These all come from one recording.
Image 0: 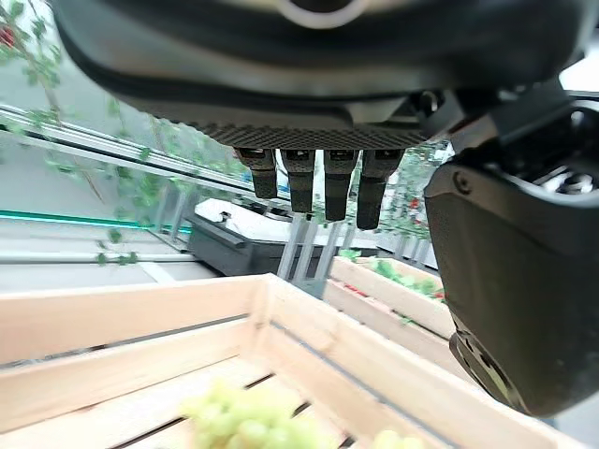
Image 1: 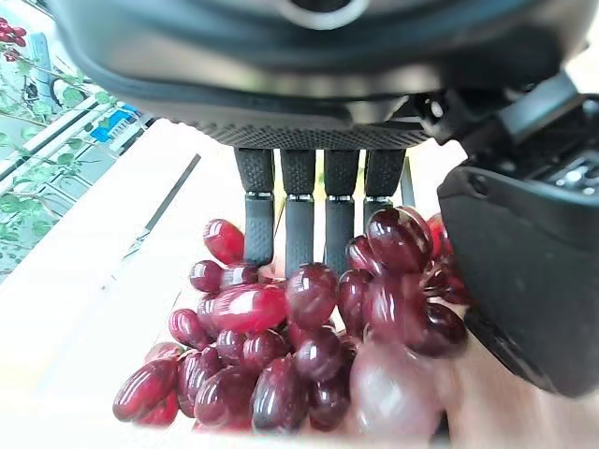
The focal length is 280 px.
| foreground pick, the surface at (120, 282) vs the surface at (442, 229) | the surface at (442, 229) |
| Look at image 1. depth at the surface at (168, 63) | 4.8 centimetres |
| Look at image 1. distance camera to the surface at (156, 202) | 31.7 centimetres |
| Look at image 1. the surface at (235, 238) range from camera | 13.2 centimetres |
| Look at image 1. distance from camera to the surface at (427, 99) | 5.8 centimetres |
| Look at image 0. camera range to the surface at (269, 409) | 30.9 centimetres |
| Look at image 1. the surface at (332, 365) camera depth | 8.3 centimetres |
